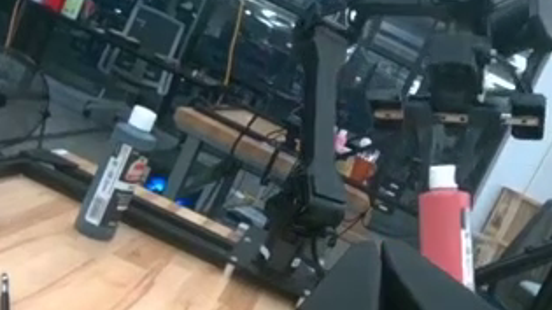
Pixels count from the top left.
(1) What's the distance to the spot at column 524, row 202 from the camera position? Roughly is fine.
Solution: about 413 cm
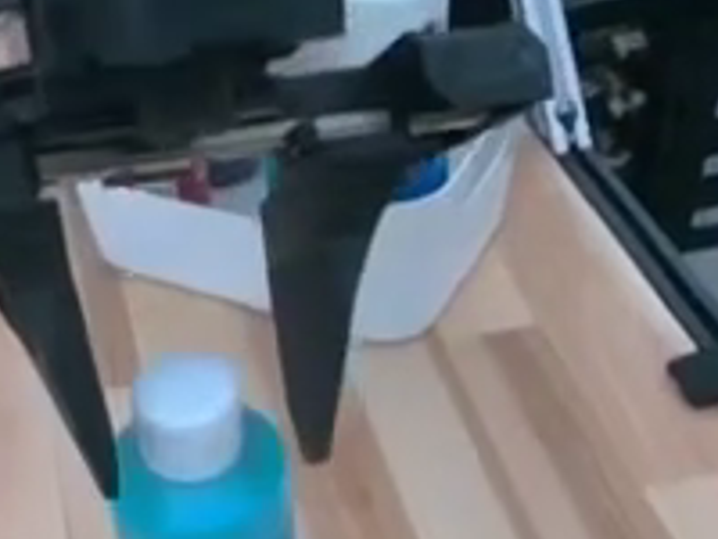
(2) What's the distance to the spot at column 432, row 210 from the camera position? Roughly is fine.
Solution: about 50 cm
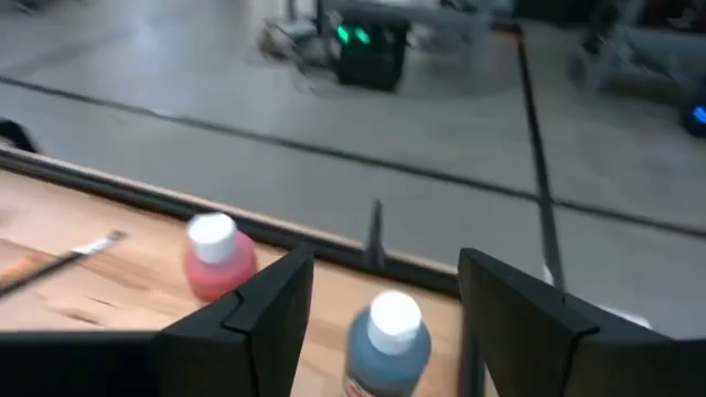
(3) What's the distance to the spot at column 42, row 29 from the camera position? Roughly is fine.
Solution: about 351 cm
